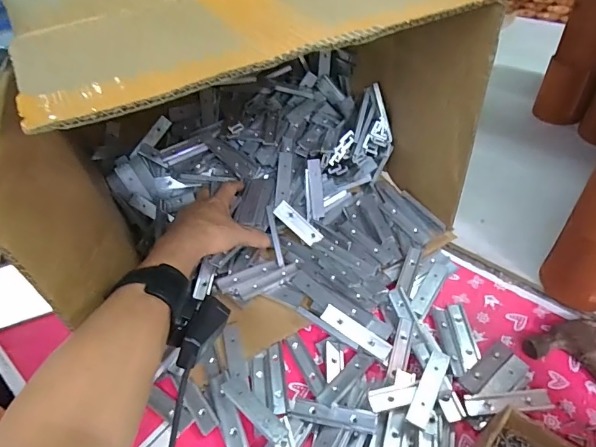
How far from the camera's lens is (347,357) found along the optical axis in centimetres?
43.3

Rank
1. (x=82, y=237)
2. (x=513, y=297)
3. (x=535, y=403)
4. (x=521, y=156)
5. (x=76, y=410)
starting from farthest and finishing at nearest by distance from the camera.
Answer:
(x=521, y=156)
(x=513, y=297)
(x=535, y=403)
(x=82, y=237)
(x=76, y=410)

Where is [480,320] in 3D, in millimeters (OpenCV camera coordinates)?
(206, 110, 463)

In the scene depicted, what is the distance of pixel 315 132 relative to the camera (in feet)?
1.997

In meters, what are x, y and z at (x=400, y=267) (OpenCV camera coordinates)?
(0.125, 0.053, 0.498)

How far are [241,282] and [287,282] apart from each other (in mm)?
56

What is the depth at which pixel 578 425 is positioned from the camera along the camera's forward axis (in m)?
0.377

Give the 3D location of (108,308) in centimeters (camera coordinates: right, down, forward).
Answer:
(-14.5, 6.5, 31.3)

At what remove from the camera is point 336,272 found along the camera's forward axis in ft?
1.604

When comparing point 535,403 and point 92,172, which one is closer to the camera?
point 535,403

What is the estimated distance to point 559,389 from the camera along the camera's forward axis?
40.3 centimetres

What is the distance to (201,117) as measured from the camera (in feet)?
2.025

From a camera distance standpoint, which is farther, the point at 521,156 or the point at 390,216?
the point at 521,156

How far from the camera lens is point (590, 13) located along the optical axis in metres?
0.577

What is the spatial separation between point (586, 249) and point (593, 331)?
8.8 cm

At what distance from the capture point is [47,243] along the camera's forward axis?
0.957 feet

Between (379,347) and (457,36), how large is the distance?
0.315 meters

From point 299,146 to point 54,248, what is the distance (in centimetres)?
34.5

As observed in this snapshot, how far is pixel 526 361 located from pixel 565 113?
45.8 centimetres

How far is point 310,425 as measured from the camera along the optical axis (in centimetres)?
38.3

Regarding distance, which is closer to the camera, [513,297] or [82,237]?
[82,237]

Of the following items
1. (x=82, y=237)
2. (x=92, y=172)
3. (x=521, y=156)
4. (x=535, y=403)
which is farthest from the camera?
(x=521, y=156)

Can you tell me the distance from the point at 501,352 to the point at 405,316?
3.97 inches
